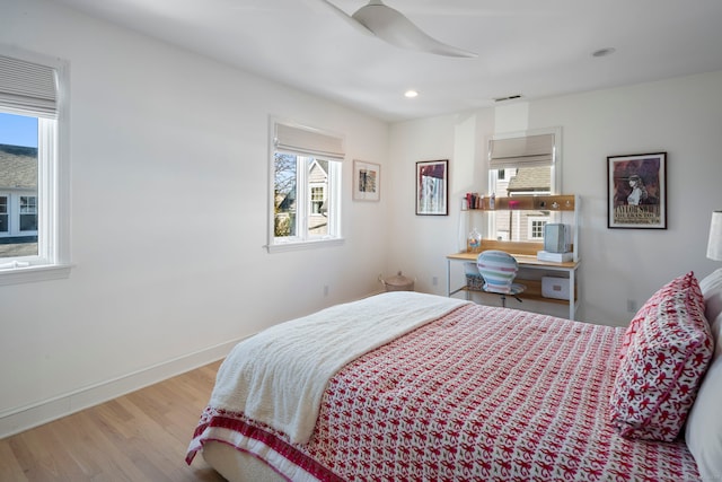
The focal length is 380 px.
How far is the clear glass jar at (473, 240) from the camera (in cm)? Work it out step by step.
Opposite edges: (474, 228), (474, 251)
True size ≈ 27.6 cm
Size in pixels = 251 - 228 = 23 px
Depth = focal length × true size / size in pixels = 380 × 27.6 / 23 = 456.0 cm
